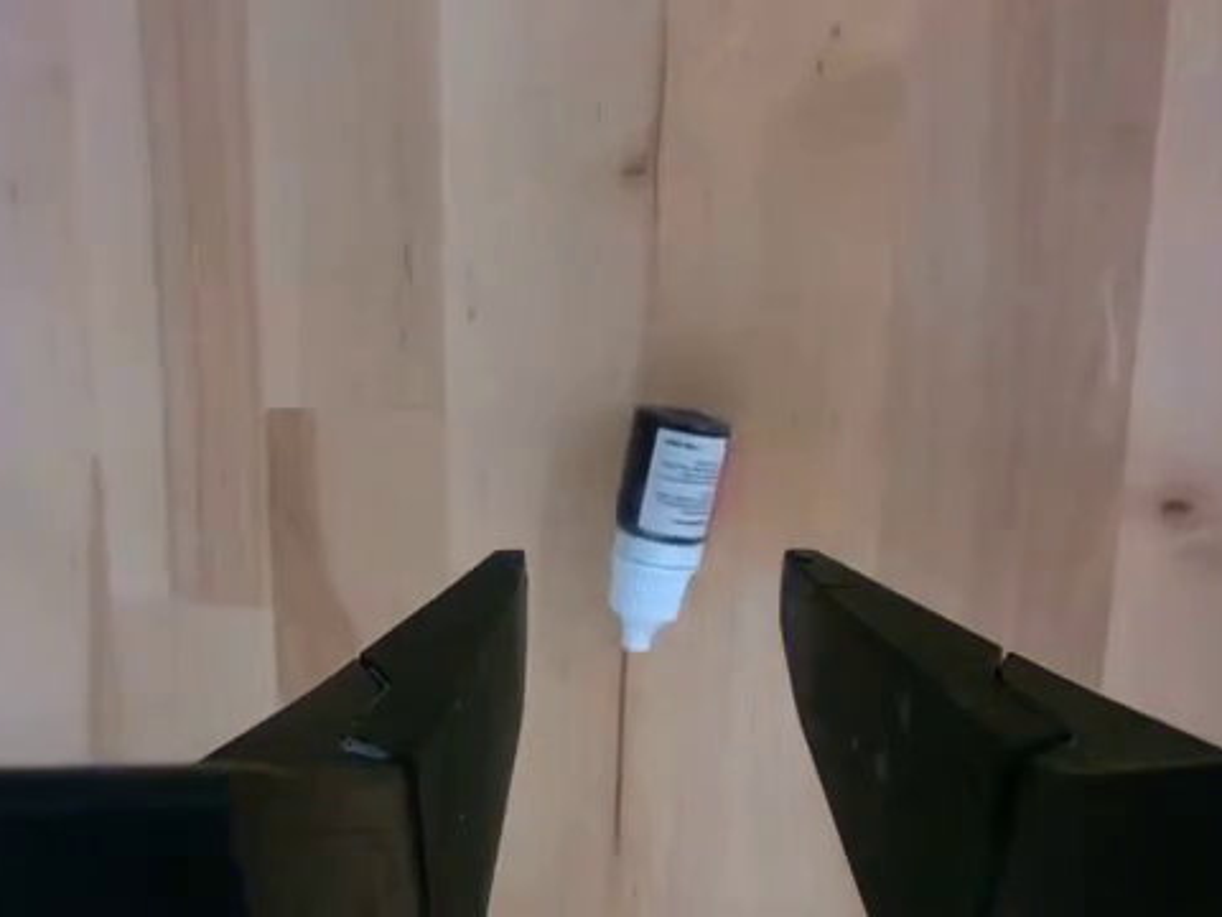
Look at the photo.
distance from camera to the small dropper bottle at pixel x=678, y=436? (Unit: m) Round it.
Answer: The estimated depth of the small dropper bottle at pixel x=678, y=436 from the camera is 0.15 meters.
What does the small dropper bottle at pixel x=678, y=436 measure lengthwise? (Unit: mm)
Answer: Based on the photo, the length of the small dropper bottle at pixel x=678, y=436 is estimated at 49 millimeters.
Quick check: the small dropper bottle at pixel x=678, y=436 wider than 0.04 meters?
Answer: No.
